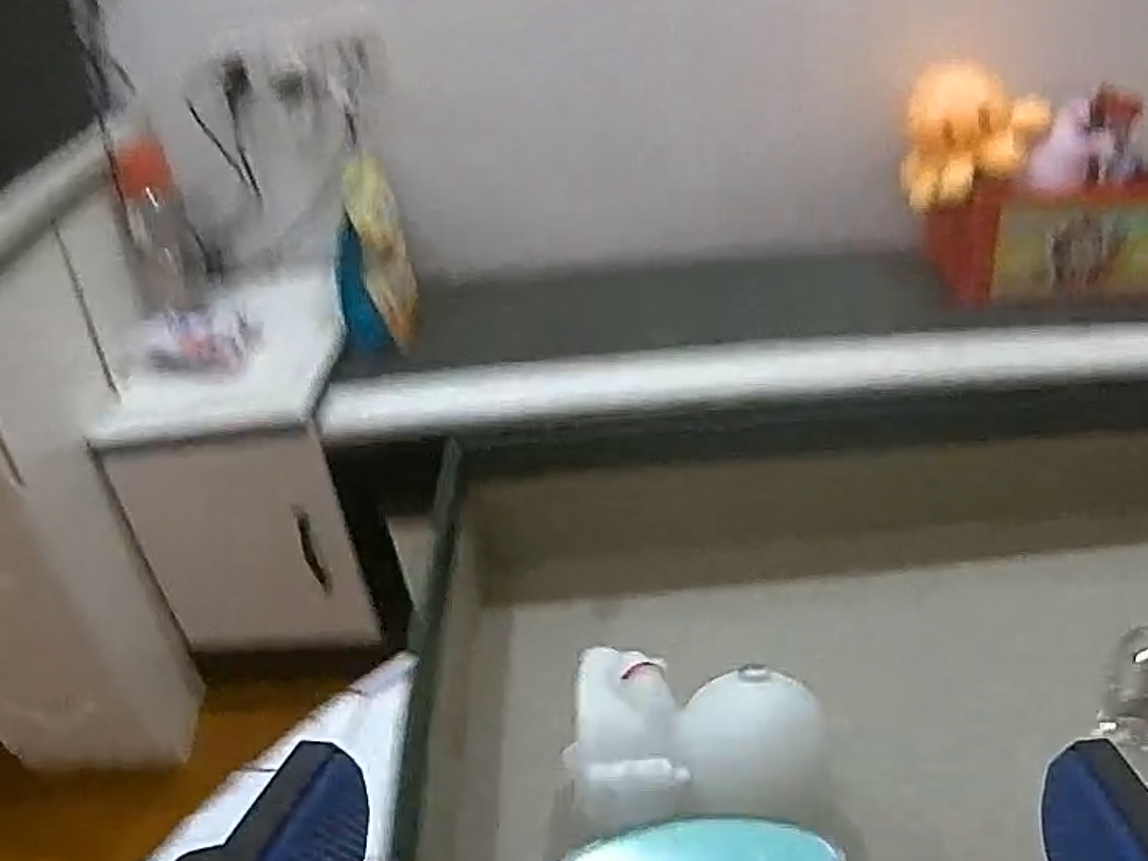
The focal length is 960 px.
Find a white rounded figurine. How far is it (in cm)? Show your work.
Pixel: (757, 746)
Edge pixels: (679, 742), (825, 742)
Span in the image = 825 - 679 = 146 px
Actual span: about 3.6 cm
Depth = focal length * actual span / span in the image = 960 * 3.6 / 146 = 23.7 cm
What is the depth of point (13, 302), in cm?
80.4
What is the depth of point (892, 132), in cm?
121.8
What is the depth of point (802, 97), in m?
1.181
